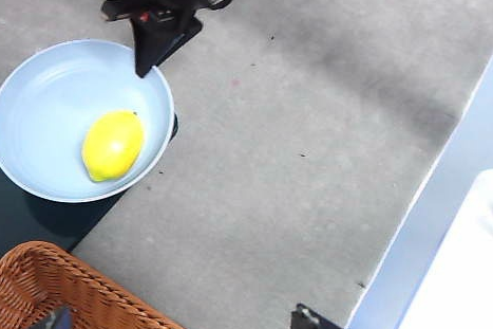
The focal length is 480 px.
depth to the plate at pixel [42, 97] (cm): 61
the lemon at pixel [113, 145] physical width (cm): 7
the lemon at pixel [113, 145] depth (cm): 52
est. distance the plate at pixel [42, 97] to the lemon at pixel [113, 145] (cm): 15
